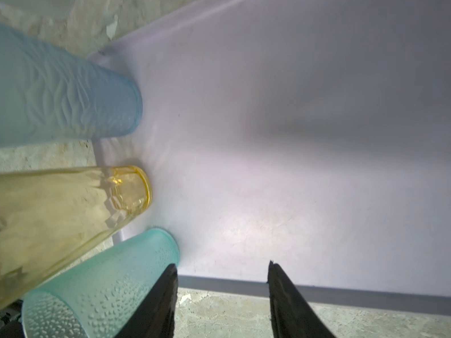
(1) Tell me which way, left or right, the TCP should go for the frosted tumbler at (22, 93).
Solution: Pretty sure it's left.
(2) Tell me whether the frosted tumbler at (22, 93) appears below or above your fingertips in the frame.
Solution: The frosted tumbler at (22, 93) appears above the fingertips in the frame.
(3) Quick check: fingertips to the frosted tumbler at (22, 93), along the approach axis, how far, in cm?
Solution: Roughly 6.1 cm.
